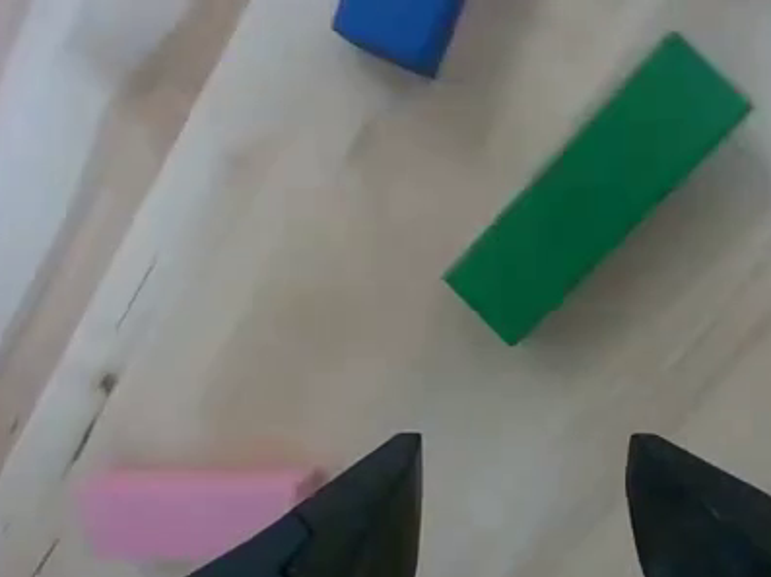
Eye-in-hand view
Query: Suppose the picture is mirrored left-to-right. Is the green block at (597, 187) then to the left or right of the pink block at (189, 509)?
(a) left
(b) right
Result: a
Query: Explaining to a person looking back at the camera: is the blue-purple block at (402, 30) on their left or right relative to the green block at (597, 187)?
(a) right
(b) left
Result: a
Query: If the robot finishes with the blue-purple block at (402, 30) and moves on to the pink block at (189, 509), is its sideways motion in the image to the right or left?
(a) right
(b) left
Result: b
